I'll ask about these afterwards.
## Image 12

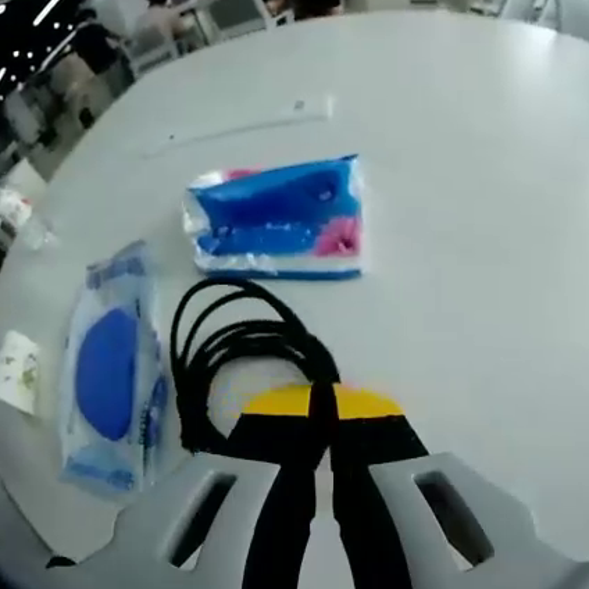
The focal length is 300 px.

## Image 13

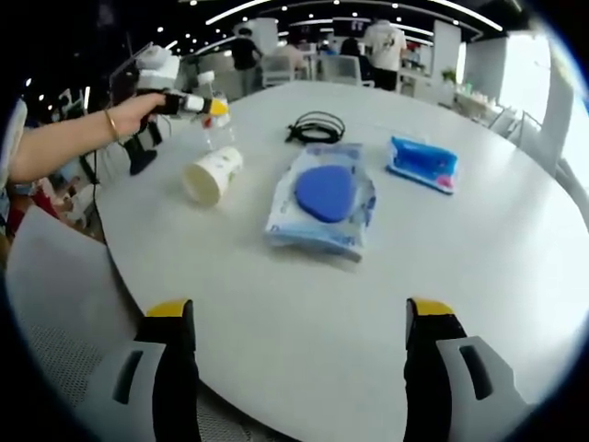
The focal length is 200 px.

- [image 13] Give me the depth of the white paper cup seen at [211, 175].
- roughly 22.5 centimeters
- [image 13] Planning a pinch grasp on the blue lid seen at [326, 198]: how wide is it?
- roughly 7.9 centimeters
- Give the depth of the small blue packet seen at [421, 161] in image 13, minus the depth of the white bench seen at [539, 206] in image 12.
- 9.3 centimeters
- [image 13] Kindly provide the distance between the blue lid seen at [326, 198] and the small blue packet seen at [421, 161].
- roughly 19.6 centimeters
